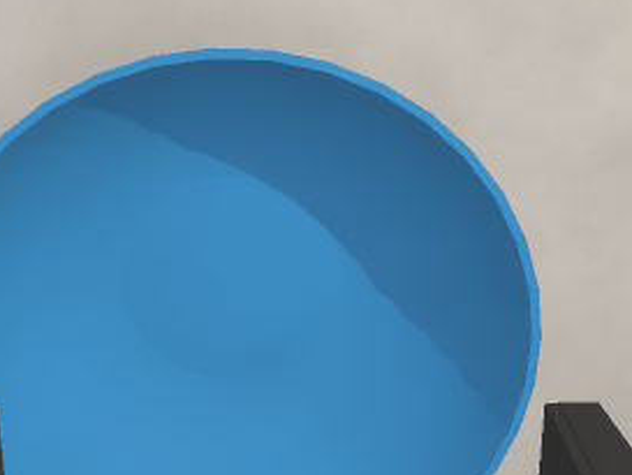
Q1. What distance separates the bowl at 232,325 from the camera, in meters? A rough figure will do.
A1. 0.35

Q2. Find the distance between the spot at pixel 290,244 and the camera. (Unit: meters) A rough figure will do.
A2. 0.34

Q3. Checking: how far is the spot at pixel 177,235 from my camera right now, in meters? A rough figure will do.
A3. 0.33

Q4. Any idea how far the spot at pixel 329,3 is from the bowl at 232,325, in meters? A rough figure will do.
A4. 0.12

